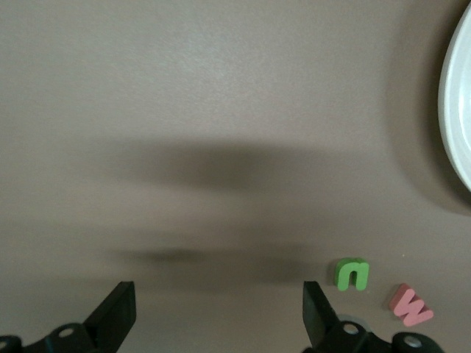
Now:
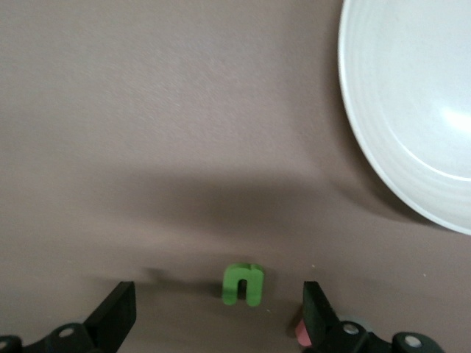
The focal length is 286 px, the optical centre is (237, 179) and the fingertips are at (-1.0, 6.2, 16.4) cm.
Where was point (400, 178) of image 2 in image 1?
out of view
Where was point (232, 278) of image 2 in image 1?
[346, 270]
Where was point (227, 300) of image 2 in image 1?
[341, 287]
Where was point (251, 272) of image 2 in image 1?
[360, 265]
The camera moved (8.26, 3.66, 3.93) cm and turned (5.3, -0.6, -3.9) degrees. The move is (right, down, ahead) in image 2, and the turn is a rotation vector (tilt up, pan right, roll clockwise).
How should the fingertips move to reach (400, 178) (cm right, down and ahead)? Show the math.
Match in image 1: out of view, so can't triangulate
Estimated depth ≈ 15.3 cm
Right of the camera = (x - centre x) * depth / focal length = (400 - 237) * 15.3 / 286 = 8.7 cm
Down from the camera = (y - centre y) * depth / focal length = (178 - 179) * 15.3 / 286 = -0.1 cm
Offset = (right, down, depth) - fingertips = (8.7, -0.1, 15.3) - (-1.0, 6.2, 16.4) = (9.7, -6.3, -1.1) cm
Between the fingers? no
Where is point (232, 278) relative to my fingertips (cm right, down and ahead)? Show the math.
Match in image 1: (346, 270)
Lens distortion: small
Corrected for the turn = (346, 270) rotated by (-5.3, 0.6, 3.9) degrees = (346, 308)
Parallax in x = 346 - 232 = 114 px
Pixels from centre = 346 - 237 = 109 px
Depth = (focal length * move right - pixels from centre * move ahead) / parallax = (286 * 8.26 - 109 * 3.93) / 114 = (2362.36 - 428.37) / 114 = 1933.99 / 114 = 17.0 cm
Right of the camera = (x - centre x) * depth / focal length = (232 - 237) * 17.0 / 286 = -0.3 cm
Down from the camera = (y - centre y) * depth / focal length = (278 - 179) * 17.0 / 286 = 5.9 cm
Offset = (right, down, depth) - fingertips = (-0.3, 5.9, 17.0) - (-1.0, 6.2, 16.4) = (0.7, -0.3, 0.6) cm
Between the fingers? maybe
